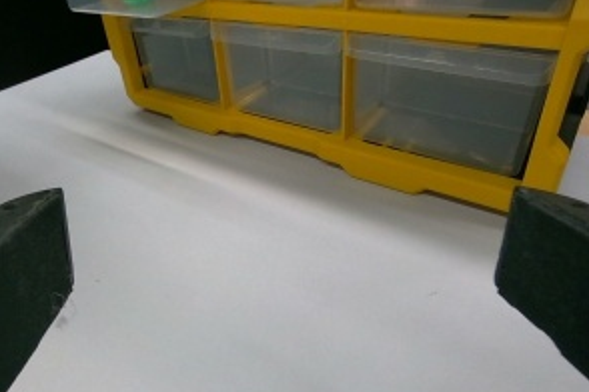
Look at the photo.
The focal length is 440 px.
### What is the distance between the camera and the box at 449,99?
Maybe 27 centimeters.

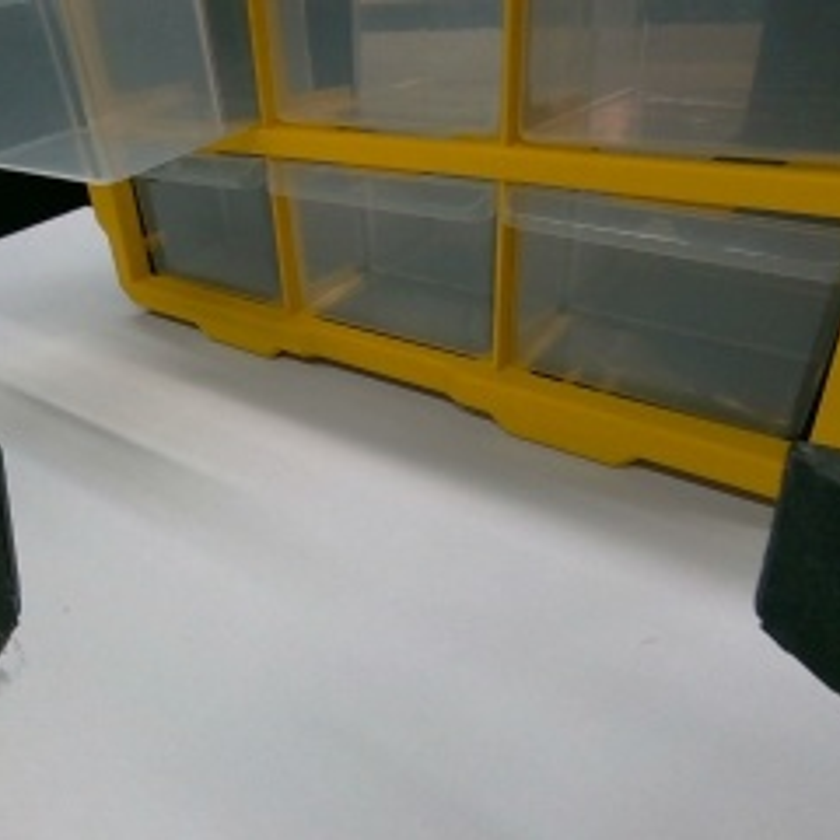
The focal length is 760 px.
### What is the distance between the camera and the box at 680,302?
Maybe 27 centimeters.

